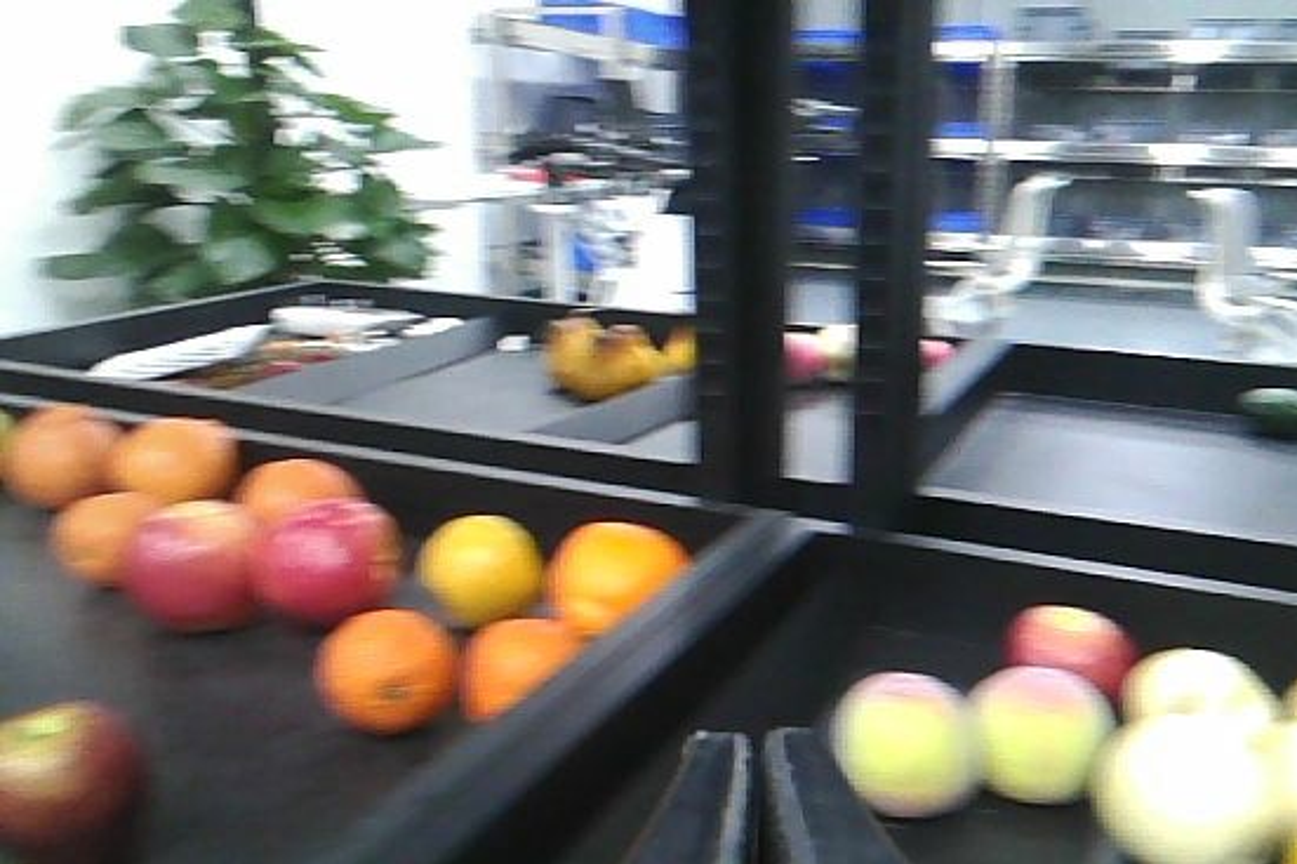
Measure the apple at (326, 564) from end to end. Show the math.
Physical size ≈ 8.9 cm
Opposite edges: (326, 500), (326, 625)
Size in pixels = 625 - 500 = 125 px
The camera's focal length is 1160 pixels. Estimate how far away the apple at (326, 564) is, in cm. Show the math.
Distance from the camera = focal length * physical size / size in pixels = 1160 * 8.9 / 125 = 82.6 cm
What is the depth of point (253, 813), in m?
0.630
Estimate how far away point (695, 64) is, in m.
0.841
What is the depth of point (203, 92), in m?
2.709
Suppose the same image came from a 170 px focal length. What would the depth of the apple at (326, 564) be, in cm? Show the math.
Distance from the camera = focal length * physical size / size in pixels = 170 * 8.9 / 125 = 12.1 cm
